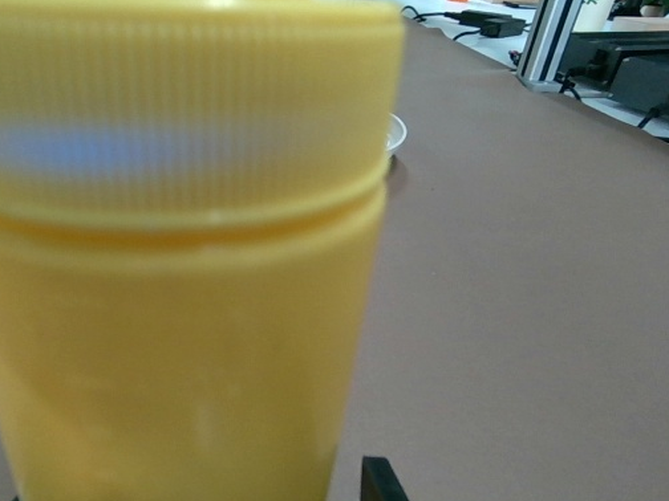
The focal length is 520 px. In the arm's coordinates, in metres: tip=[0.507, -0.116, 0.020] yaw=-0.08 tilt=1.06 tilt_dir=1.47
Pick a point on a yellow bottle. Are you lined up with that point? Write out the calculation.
Yellow bottle: at (151, 139)
Where the gripper would land, going straight down: (225, 471)
Error right in the image ~ -0.008 m
Error up in the image ~ -0.030 m, ignoring height (the point only appears above the landing spot because of the viewpoint)
Image right, in the arm's axes = (cos(yaw), sin(yaw)) = (cos(-0.08), sin(-0.08)) = (0.997, -0.080)
Image up, in the arm's axes = (-sin(yaw), cos(yaw)) = (0.080, 0.997)
Move = error right * image right + error up * image up = -0.008 * (0.997, -0.080) + (-0.030) * (0.080, 0.997) = (-0.010, -0.029) m
Goal = tip + move = (0.507, -0.116) + (-0.010, -0.029) = (0.497, -0.145) m
Distance to move = sqrt((-0.010)**2 + (-0.029)**2) = 0.031 m
Lined up (within 0.02 m)? 0.031 >= 0.02, so no
